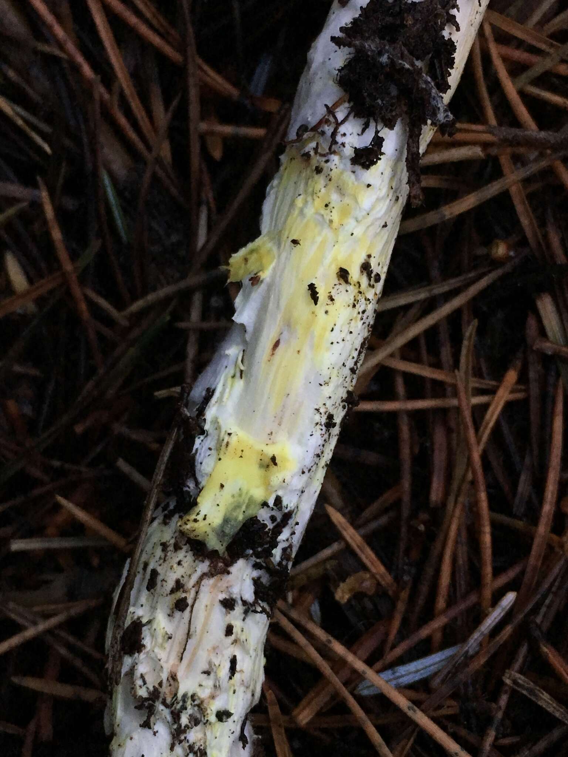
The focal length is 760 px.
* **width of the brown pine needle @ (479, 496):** 1 mm
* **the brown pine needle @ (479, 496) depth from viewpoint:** 88 mm
